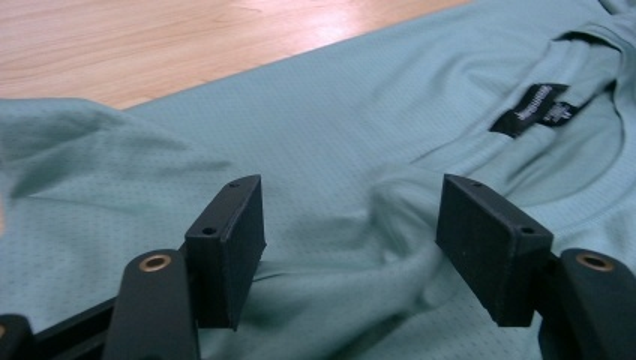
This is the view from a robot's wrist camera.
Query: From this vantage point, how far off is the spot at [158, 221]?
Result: About 112 mm.
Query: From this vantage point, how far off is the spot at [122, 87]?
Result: About 172 mm.
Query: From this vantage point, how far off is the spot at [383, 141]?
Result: About 162 mm.
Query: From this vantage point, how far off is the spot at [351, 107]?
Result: About 173 mm.
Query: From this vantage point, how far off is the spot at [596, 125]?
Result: About 179 mm.
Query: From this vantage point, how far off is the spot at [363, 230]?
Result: About 131 mm.
